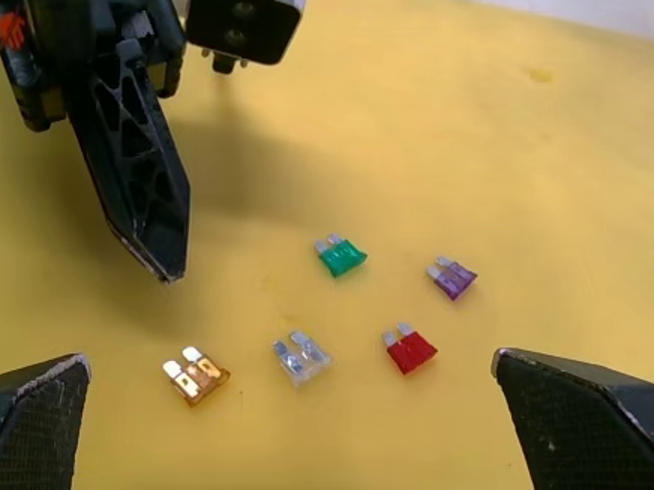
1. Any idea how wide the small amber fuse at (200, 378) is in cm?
1.7
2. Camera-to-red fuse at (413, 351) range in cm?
23.6
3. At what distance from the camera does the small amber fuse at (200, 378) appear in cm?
20.7
